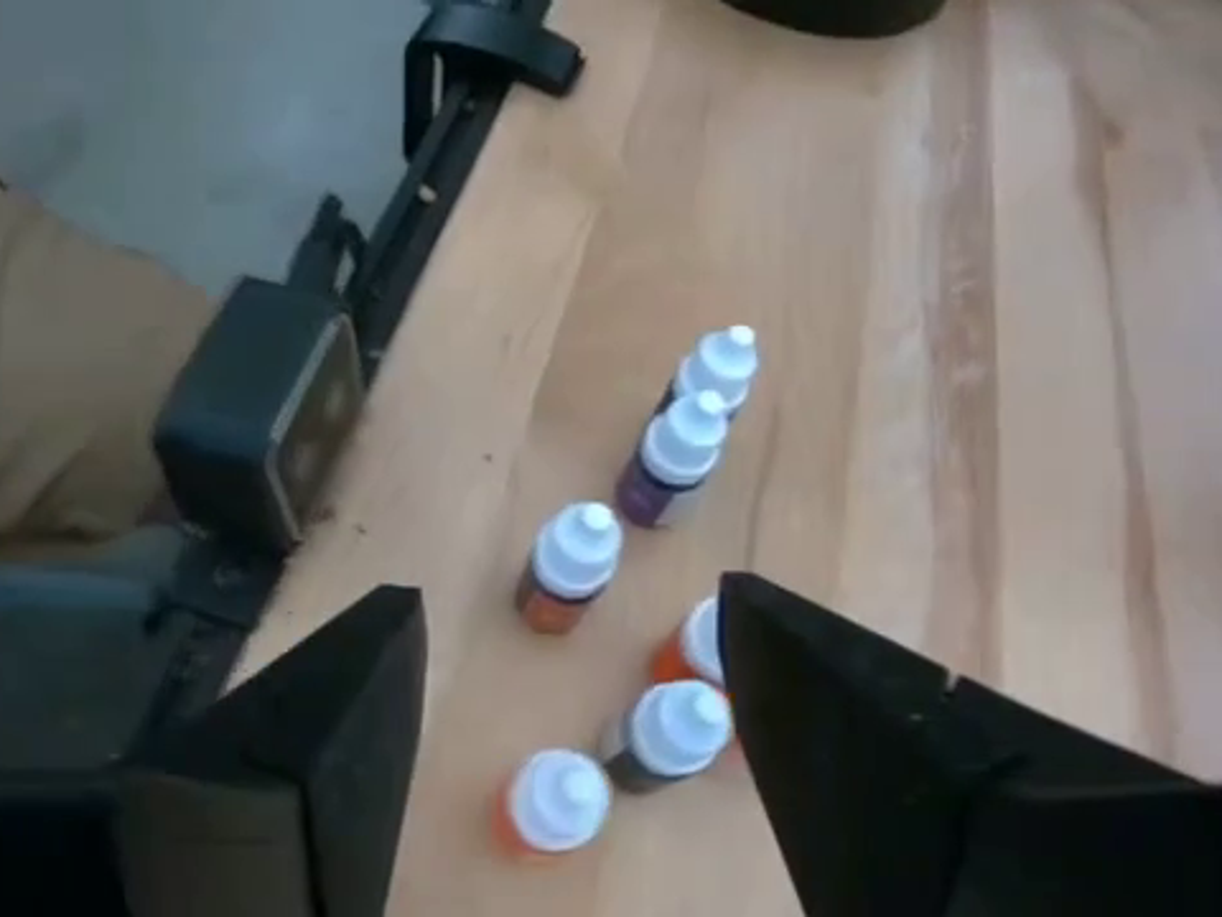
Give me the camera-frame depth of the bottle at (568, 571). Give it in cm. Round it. 17 centimetres
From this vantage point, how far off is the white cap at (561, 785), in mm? 146 millimetres
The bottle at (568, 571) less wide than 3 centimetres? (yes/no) Yes
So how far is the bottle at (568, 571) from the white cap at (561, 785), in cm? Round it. 4 centimetres
